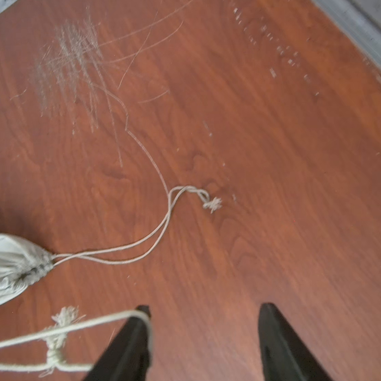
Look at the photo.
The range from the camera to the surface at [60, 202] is 29.3 cm.
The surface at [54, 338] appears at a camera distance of 25.6 cm.
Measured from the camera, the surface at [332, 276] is 19.5 cm away.
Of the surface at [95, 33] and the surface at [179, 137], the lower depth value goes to the surface at [179, 137].
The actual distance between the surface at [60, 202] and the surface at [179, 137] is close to 16.3 cm.
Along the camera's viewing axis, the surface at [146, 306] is 23.0 cm out.
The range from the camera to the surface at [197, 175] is 25.1 cm.
